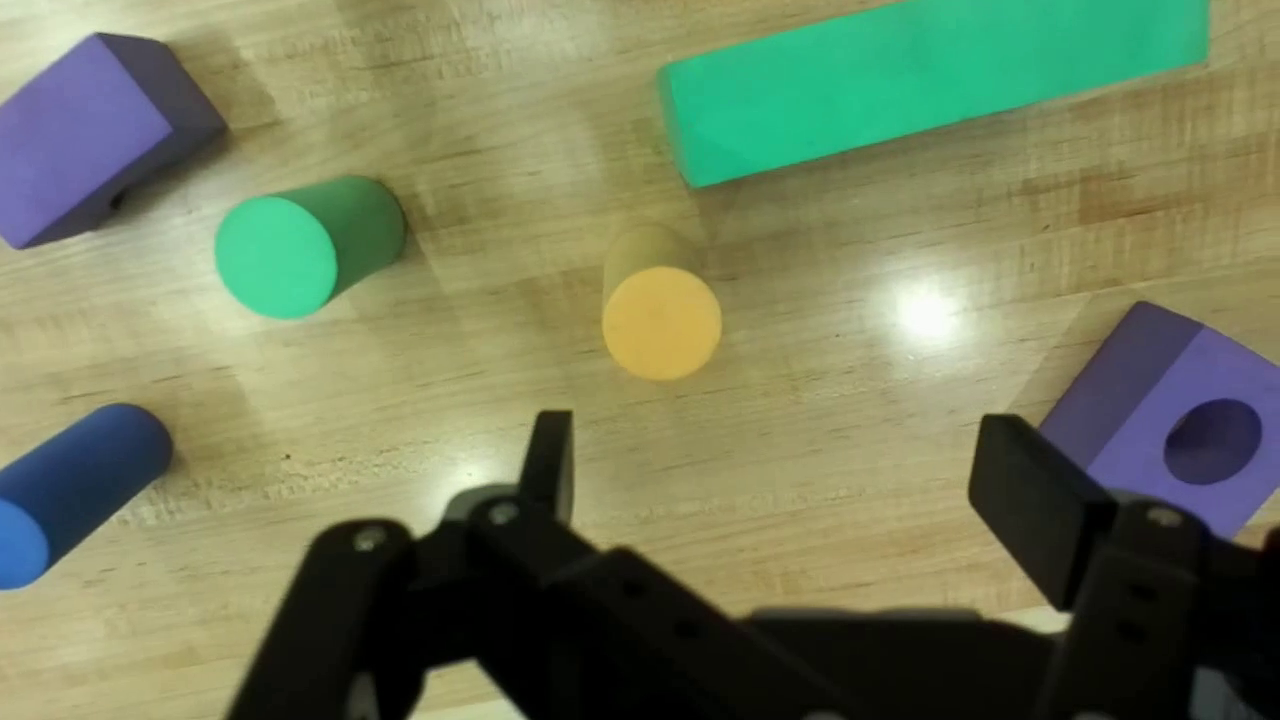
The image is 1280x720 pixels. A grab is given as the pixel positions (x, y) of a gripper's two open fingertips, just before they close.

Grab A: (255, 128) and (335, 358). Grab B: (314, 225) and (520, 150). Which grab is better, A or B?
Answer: A

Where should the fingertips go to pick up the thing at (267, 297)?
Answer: [[272, 159], [355, 323]]

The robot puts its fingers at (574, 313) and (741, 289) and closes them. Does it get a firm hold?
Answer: Yes

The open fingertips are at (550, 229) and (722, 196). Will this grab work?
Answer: No

